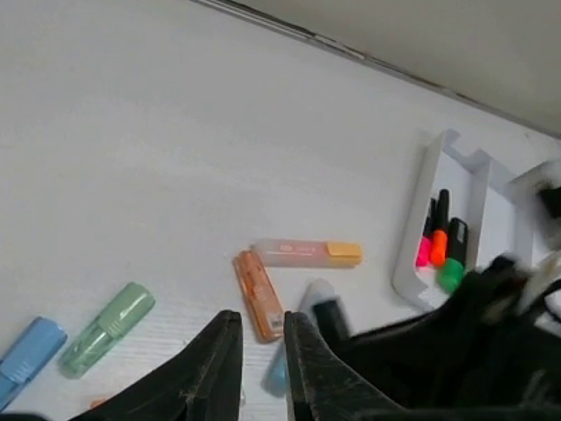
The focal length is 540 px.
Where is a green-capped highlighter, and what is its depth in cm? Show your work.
Pixel: (133, 302)
Edges: (63, 372), (145, 290)
Span in the image = sqrt((145 - 63)**2 + (372 - 290)**2) = 116 px
Physical span ~ 8.5 cm
Distance from the camera = focal length * physical span / span in the image = 540 * 8.5 / 116 = 39.6 cm
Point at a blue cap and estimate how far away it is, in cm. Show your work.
Pixel: (40, 341)
Edges: (0, 360), (26, 383)
Span in the image = sqrt((26 - 0)**2 + (383 - 360)**2) = 35 px
Physical span ~ 2.3 cm
Distance from the camera = focal length * physical span / span in the image = 540 * 2.3 / 35 = 35.5 cm
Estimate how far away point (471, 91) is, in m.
0.843
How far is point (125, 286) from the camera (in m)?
0.432
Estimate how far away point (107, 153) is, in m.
0.480
